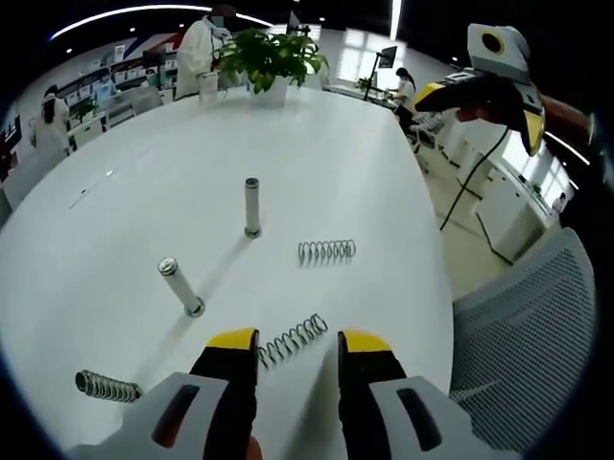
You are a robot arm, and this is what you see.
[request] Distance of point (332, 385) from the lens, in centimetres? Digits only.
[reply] 11.1
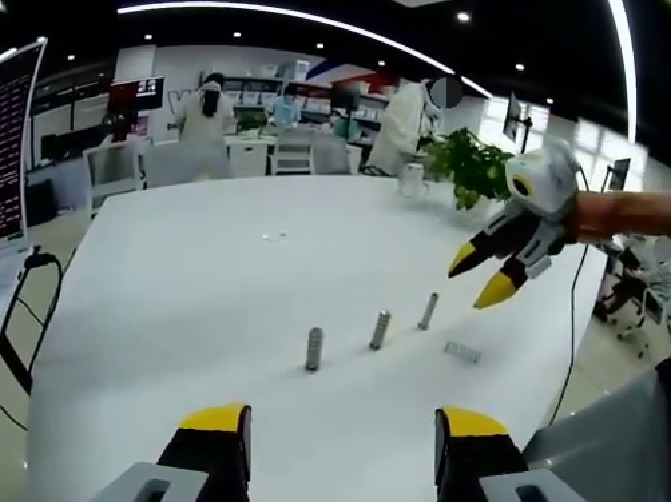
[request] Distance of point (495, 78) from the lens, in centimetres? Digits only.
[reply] 432.8
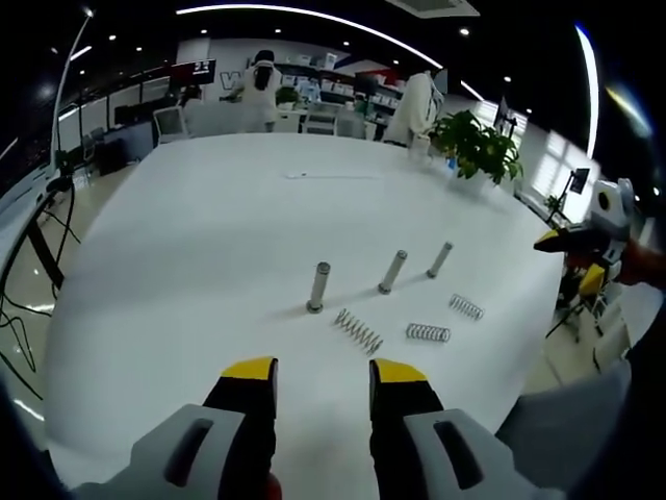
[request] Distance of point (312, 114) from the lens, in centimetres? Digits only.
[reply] 247.4
